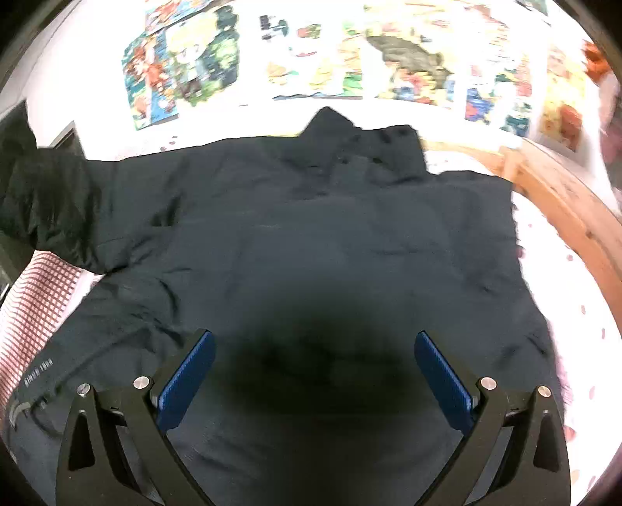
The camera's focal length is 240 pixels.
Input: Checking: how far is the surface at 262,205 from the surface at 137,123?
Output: 83.5 centimeters.
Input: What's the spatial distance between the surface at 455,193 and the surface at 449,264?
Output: 11.7 centimeters.
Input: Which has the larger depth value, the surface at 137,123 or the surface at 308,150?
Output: The surface at 137,123.
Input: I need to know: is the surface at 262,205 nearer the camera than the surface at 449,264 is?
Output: Nope.
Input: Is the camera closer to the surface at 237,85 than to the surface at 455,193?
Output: Nope.
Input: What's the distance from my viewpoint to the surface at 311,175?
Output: 33.9 centimeters.
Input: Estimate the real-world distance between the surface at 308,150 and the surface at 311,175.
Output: 5.5 centimeters.
